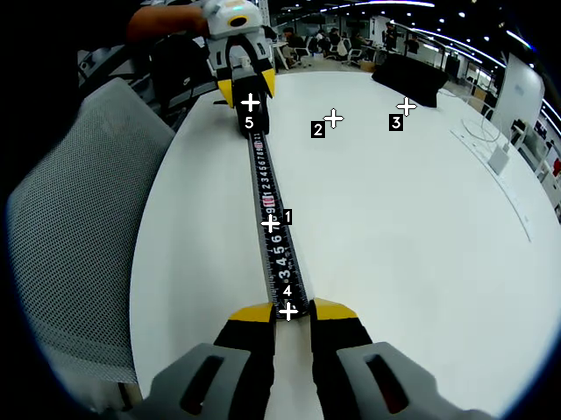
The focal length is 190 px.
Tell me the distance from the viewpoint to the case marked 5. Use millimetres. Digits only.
215
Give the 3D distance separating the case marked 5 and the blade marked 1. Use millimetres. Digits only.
173
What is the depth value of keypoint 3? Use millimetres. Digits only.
320
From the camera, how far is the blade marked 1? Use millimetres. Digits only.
155
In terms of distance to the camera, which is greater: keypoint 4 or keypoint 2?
keypoint 2
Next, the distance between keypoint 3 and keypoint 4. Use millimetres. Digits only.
477
